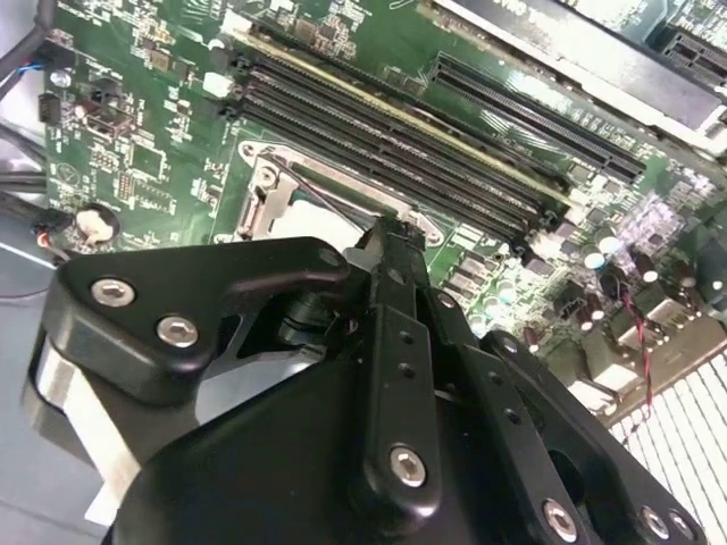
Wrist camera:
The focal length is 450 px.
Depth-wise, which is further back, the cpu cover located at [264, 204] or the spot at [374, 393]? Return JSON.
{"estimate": "cpu cover located at [264, 204]"}
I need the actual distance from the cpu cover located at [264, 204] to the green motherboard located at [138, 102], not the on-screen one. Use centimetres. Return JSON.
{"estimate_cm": 7.0}
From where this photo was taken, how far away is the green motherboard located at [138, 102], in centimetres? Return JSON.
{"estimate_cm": 19.7}
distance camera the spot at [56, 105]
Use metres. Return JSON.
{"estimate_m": 0.203}
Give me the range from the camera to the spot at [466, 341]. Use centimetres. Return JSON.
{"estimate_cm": 11.0}
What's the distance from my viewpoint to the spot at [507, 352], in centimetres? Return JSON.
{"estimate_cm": 11.3}
